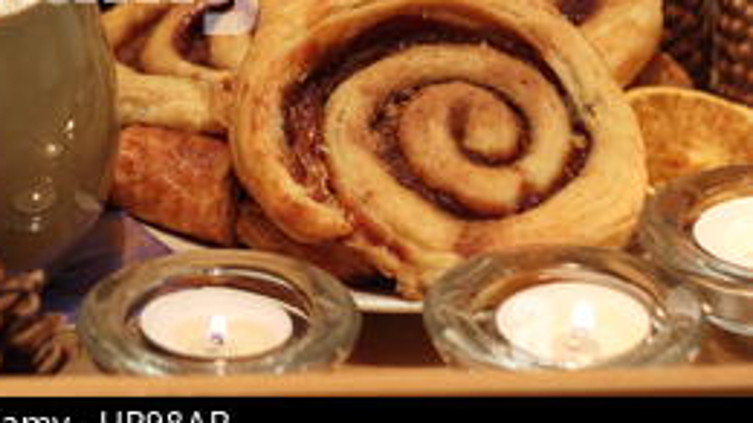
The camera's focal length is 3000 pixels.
<question>What is the longest dimension of the glass candle holder at (218, 317)?
A: 0.105 meters B: 0.071 meters C: 0.156 meters D: 0.230 meters</question>
<answer>B</answer>
<question>Find the distance between the glazed pastry at (432, 123) and the glass candle holder at (218, 317).
A: 0.139 meters B: 0.088 meters</question>
<answer>B</answer>
<question>distance from camera to the glass candle holder at (218, 317)?
A: 0.770 meters B: 1.187 meters</question>
<answer>A</answer>
